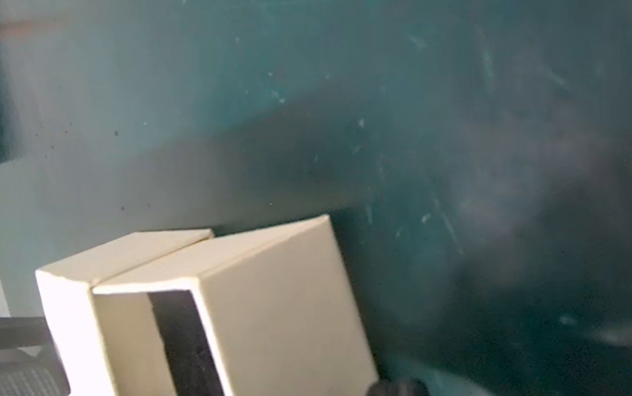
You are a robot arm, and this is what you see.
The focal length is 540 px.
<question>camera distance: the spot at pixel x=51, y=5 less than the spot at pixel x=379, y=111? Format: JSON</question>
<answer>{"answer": false}</answer>
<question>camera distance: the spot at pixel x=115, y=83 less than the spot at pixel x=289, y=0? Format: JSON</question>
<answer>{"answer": false}</answer>
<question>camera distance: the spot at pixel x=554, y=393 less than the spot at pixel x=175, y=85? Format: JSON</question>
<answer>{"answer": true}</answer>
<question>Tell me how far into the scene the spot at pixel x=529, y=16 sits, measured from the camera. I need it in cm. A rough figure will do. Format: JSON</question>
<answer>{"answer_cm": 7}</answer>
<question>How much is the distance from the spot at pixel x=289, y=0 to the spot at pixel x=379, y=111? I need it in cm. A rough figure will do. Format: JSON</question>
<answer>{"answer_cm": 3}</answer>
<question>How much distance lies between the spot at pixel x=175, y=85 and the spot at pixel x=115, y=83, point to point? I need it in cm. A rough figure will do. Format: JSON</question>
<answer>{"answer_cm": 5}</answer>
